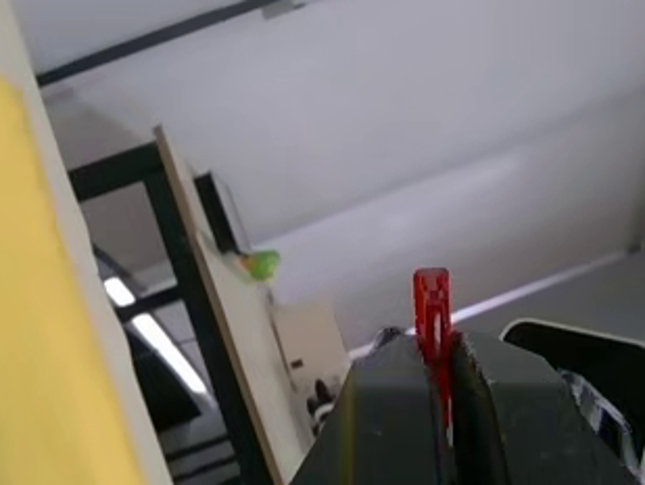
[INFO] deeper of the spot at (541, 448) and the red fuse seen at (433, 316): The red fuse seen at (433, 316)
